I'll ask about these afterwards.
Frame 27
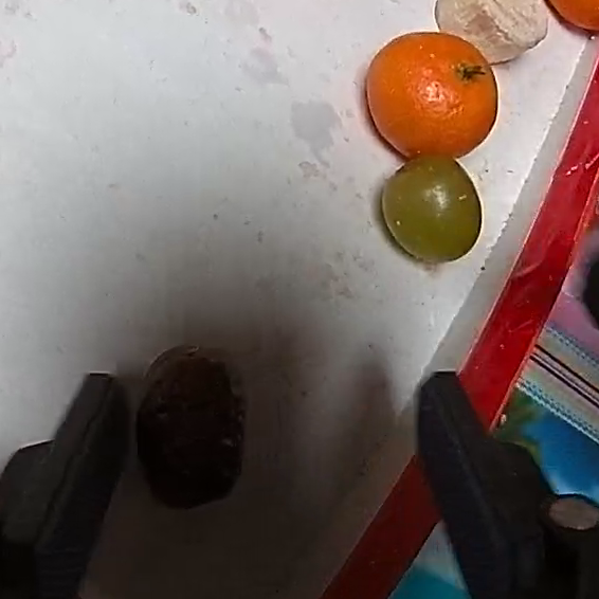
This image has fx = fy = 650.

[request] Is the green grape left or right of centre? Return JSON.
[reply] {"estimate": "right"}
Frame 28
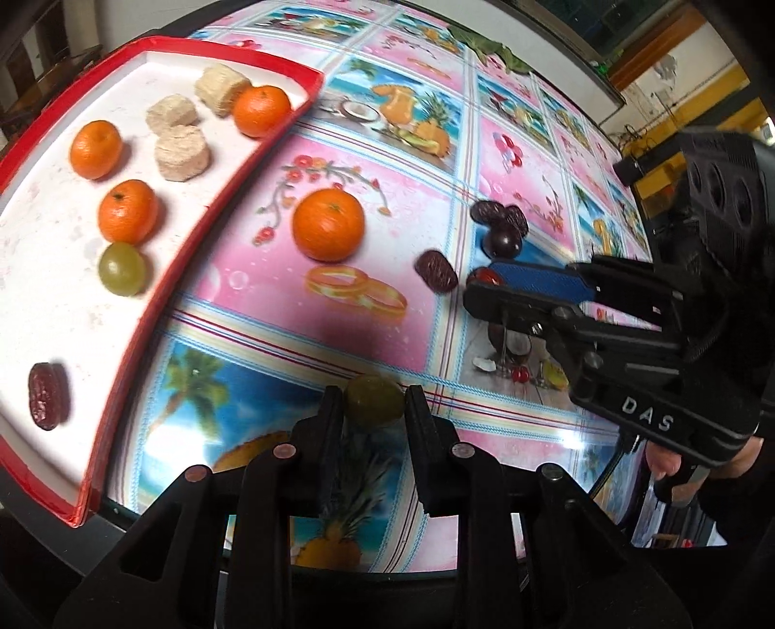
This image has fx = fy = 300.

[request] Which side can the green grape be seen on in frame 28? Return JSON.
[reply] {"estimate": "left"}
